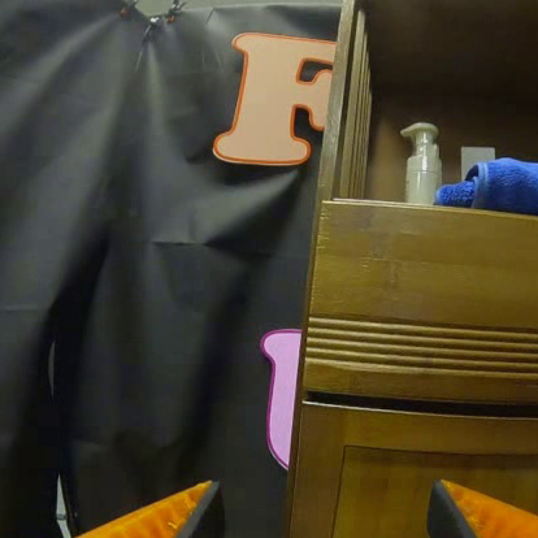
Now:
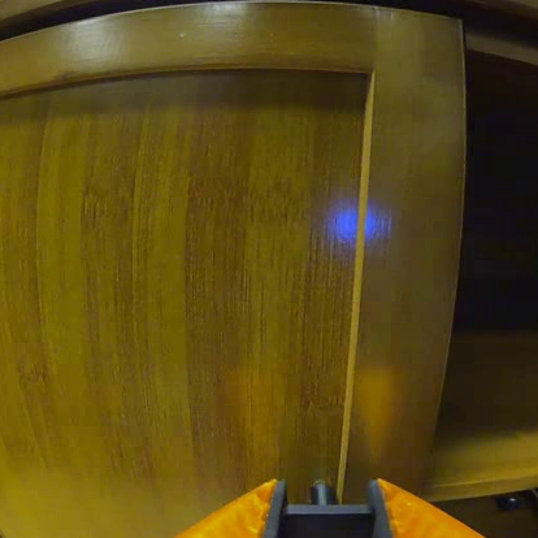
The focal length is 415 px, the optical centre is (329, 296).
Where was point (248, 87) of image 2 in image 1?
out of view
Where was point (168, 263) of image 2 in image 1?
hidden
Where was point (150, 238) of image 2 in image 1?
hidden
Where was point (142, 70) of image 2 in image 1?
[535, 453]
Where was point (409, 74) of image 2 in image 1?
out of view
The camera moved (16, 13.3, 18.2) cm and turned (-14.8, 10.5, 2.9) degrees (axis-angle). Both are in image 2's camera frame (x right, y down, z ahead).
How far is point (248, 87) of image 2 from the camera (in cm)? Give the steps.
In image 1: out of view, so can't triangulate
Depth by eye ≈ 11.4 cm
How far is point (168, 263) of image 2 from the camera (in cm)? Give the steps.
In image 1: hidden, so can't triangulate
Depth by eye ≈ 12.8 cm
